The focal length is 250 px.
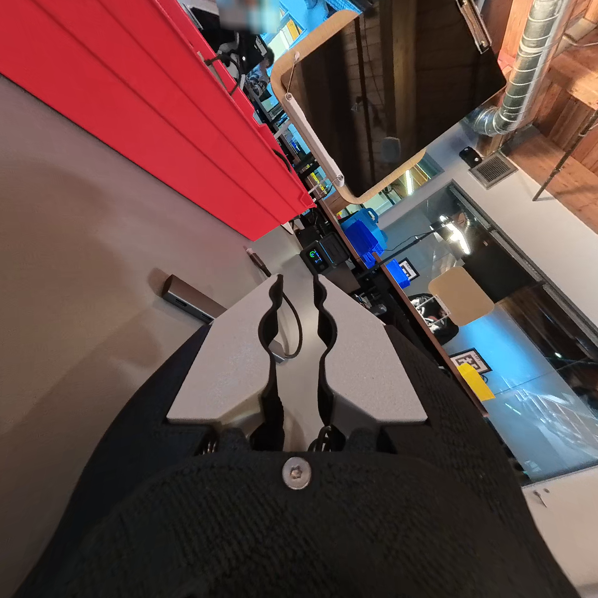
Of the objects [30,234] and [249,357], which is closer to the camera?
[249,357]

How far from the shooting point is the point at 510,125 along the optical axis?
100.59 inches

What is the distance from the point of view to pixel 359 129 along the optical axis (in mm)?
552

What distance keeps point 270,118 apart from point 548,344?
4.132 m

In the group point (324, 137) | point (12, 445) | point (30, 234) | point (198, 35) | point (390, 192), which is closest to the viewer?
point (12, 445)

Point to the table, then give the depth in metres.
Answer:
(81, 258), 0.134 metres

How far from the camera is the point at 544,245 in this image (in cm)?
313.1

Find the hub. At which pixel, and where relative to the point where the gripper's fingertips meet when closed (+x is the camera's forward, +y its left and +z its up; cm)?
(191, 297), offset (2.3, 7.6, -1.3)

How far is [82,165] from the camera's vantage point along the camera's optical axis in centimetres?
17.2

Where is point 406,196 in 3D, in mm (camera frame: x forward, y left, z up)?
(4028, -1733, 1648)

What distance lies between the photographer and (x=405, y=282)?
6.909 feet

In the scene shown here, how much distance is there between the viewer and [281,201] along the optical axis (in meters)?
0.312

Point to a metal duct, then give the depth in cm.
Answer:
[517,77], 213.8 cm

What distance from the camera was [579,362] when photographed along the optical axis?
2.907 metres

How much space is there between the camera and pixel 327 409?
74 millimetres

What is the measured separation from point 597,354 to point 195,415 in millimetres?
4455

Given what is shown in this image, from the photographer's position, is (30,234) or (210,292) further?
(210,292)

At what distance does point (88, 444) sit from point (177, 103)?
224 mm

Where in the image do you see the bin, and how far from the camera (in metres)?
(145, 106), 0.186 metres

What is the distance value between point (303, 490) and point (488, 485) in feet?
0.126

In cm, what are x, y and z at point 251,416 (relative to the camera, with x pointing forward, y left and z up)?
(7.0, 1.3, -3.3)
